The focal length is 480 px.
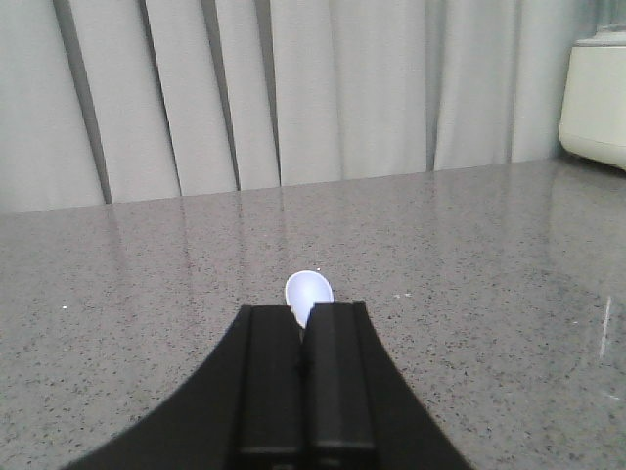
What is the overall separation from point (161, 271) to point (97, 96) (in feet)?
0.962

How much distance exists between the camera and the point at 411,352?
0.324 m

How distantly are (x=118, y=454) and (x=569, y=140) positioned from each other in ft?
2.514

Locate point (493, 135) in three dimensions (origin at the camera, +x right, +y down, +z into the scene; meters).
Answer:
(0.292, -0.119, 0.734)

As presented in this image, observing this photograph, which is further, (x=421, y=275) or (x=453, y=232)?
(x=453, y=232)

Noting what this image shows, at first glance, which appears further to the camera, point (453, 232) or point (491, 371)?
point (453, 232)

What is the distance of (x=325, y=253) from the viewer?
477 mm

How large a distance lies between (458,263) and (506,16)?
1.441ft

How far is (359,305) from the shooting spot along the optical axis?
0.107 metres

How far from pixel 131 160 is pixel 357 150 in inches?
12.66

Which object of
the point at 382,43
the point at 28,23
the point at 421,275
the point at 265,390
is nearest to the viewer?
the point at 265,390

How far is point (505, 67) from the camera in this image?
71.2 centimetres

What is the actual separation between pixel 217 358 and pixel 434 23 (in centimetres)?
68.8

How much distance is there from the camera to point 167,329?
1.204 ft

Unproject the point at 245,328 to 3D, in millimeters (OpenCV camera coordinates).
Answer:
(-11, 23, 99)

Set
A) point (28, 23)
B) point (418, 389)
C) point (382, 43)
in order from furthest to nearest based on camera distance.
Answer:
1. point (382, 43)
2. point (28, 23)
3. point (418, 389)

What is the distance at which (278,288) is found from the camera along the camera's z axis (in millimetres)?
416

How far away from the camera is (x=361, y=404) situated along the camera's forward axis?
0.076 metres

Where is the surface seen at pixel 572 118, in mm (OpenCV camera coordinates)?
(383, -134, 684)

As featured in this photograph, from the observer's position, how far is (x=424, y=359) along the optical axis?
31.5 cm

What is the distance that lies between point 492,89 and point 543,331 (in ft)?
1.549

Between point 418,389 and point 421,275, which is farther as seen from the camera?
point 421,275

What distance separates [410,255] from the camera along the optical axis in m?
0.463
